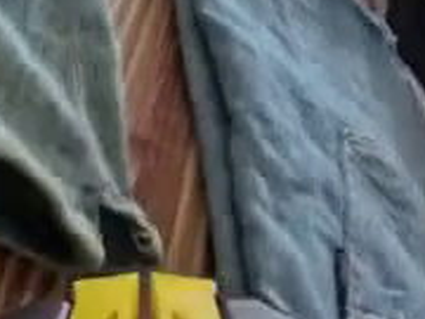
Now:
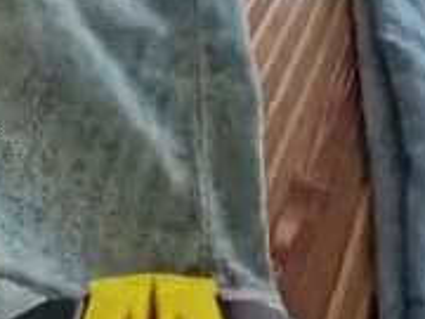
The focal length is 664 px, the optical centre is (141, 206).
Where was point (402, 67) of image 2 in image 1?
[220, 37]
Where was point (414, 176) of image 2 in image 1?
[236, 127]
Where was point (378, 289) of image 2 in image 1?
[212, 219]
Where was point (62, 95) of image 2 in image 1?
out of view
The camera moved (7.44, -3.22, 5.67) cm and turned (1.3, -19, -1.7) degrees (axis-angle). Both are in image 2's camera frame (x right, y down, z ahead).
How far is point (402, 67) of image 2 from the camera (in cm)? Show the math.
Same point in image 1: (220, 37)
Lens distortion: too large to triangulate
Depth by eye ≈ 53.9 cm
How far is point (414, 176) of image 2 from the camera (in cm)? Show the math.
Same point in image 1: (236, 127)
Lens distortion: too large to triangulate
Depth by eye ≈ 49.5 cm
